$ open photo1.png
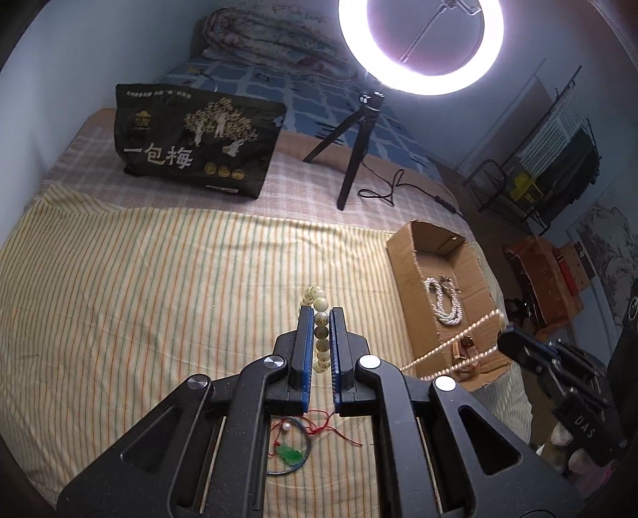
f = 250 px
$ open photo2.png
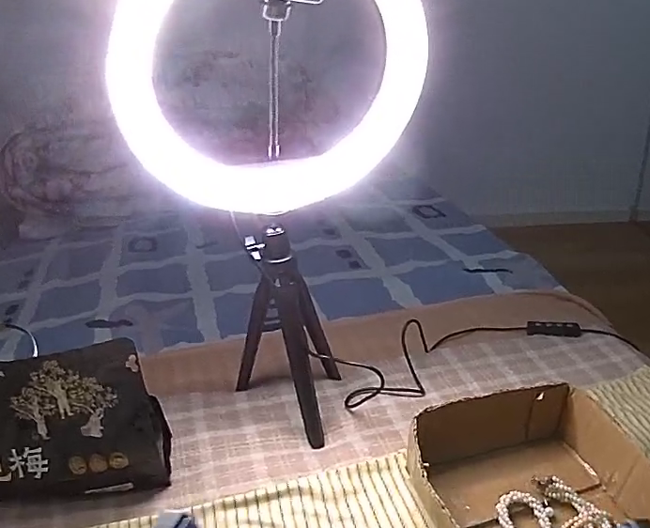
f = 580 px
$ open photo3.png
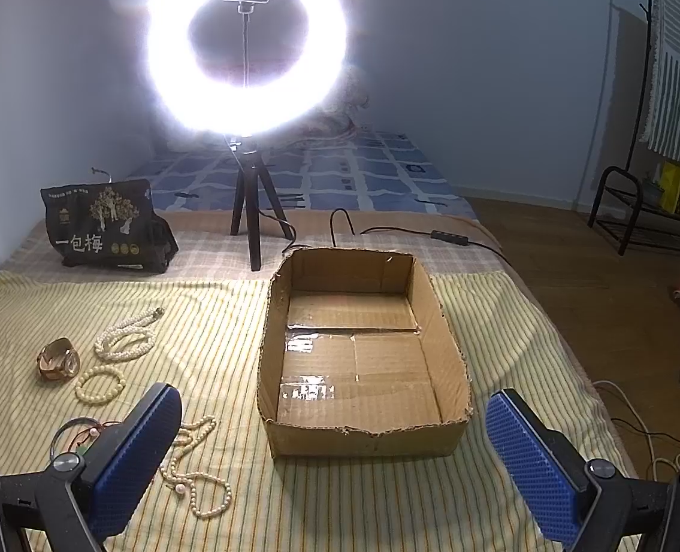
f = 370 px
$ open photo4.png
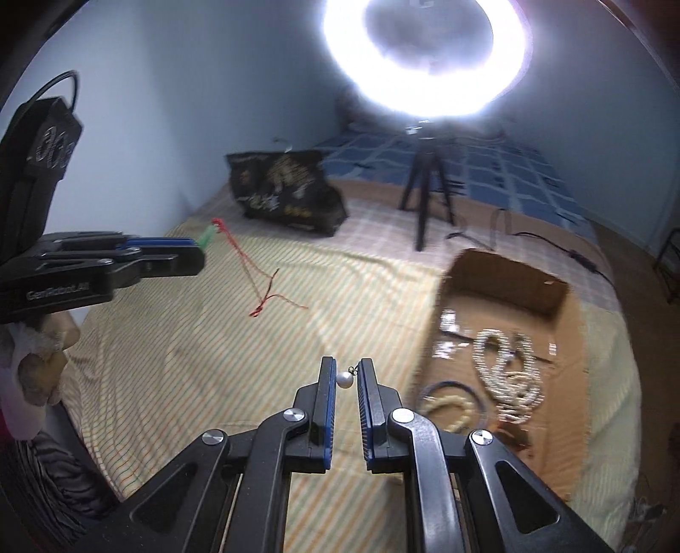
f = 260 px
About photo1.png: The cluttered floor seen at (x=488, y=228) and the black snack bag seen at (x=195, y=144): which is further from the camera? Probably the cluttered floor.
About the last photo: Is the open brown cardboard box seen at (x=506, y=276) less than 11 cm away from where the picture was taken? nope
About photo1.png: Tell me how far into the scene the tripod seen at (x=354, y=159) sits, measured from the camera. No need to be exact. I'd say 37 cm.
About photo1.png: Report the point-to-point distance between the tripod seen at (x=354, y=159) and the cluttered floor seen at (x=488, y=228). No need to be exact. My estimate is 172 cm.
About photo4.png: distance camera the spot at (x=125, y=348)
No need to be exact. Somewhere near 30 cm.
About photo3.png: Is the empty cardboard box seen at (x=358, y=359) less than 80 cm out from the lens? yep
